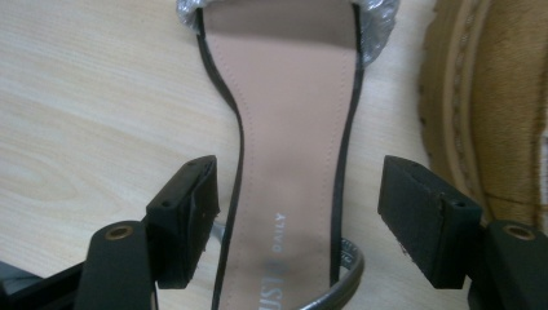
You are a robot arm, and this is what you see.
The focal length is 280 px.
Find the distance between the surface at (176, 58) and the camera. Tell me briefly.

160 mm, roughly.

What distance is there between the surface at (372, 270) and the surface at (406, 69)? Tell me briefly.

Estimated: 111 mm.

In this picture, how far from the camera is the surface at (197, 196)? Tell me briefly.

Roughly 80 mm from the viewpoint.

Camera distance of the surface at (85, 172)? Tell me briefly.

Looks like 172 mm.

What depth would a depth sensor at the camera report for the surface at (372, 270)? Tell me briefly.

Maybe 157 mm.

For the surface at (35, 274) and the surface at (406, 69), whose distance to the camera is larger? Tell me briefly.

It's the surface at (35, 274).

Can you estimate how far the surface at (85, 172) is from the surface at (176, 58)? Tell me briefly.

About 90 mm apart.

